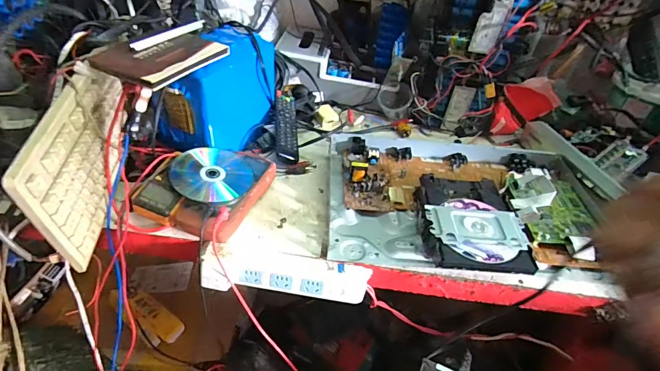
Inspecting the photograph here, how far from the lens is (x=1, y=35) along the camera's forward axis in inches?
21.06

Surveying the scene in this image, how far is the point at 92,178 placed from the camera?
19.47 inches

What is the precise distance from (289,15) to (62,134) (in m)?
0.566

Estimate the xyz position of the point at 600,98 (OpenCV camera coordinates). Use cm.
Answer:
(55.7, -17.9, 81.0)

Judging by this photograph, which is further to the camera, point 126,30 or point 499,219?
point 126,30

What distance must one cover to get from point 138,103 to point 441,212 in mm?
432

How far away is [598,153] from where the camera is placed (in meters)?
0.735

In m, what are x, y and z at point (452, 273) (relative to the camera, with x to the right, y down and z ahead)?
(0.165, 0.118, 0.522)

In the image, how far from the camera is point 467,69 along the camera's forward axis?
2.321ft

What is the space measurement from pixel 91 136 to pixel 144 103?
0.084m

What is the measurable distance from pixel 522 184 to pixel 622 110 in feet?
0.995

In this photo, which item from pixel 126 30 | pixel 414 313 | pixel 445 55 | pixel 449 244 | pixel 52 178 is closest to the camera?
pixel 52 178

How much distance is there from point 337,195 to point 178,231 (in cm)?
23.5

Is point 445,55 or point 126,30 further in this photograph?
point 445,55

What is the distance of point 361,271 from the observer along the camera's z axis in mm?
519

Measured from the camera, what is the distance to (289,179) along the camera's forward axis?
2.101ft

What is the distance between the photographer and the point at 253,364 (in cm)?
89.5

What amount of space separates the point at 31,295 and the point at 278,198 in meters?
0.509

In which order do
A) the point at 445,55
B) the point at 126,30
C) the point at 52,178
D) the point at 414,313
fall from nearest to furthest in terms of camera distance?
1. the point at 52,178
2. the point at 126,30
3. the point at 445,55
4. the point at 414,313

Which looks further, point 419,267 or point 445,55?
point 445,55

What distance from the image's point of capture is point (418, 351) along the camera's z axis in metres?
0.807

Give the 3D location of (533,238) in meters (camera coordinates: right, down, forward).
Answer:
(0.290, 0.076, 0.557)

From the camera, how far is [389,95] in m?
0.797
